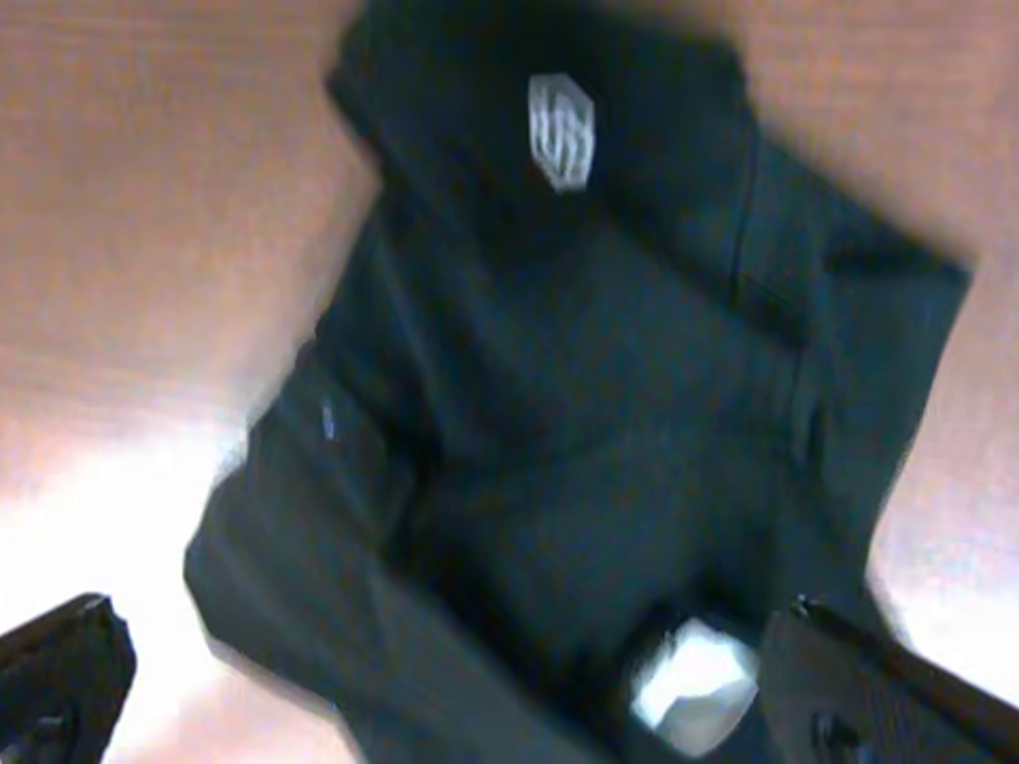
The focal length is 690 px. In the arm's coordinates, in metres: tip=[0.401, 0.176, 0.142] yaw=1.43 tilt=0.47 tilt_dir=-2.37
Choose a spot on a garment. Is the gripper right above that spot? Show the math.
Garment: pixel (580, 438)
Spot straight below the gripper: (595, 447)
Gap right in the picture ~ -0.003 m
Gap up in the picture ~ 0.003 m
Picture right, in the arm's axes = (cos(yaw), sin(yaw)) = (cos(1.43), sin(1.43)) = (0.140, 0.990)
Picture up, in the arm's axes = (-sin(yaw), cos(yaw)) = (-0.990, 0.140)
Move = gap right * picture right + gap up * picture up = -0.003 * (0.140, 0.990) + 0.003 * (-0.990, 0.140) = (-0.003, -0.003) m
Goal = tip + move = (0.401, 0.176) + (-0.003, -0.003) = (0.398, 0.173) m
Distance to move = sqrt((-0.003)**2 + (-0.003)**2) = 0.004 m
Lined up (within 0.02 m)? 0.004 < 0.02, so yes
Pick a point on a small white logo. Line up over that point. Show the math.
Small white logo: pixel (561, 105)
Spot straight below the gripper: (595, 447)
Gap right in the picture ~ -0.015 m
Gap up in the picture ~ 0.099 m
Picture right, in the arm's axes = (cos(yaw), sin(yaw)) = (cos(1.43), sin(1.43)) = (0.140, 0.990)
Picture up, in the arm's axes = (-sin(yaw), cos(yaw)) = (-0.990, 0.140)
Move = gap right * picture right + gap up * picture up = -0.015 * (0.140, 0.990) + 0.099 * (-0.990, 0.140) = (-0.100, -0.001) m
Goal = tip + move = (0.401, 0.176) + (-0.100, -0.001) = (0.301, 0.175) m
Distance to move = sqrt((-0.100)**2 + (-0.001)**2) = 0.100 m
Lined up already (within 0.02 m)? 0.100 >= 0.02, so no
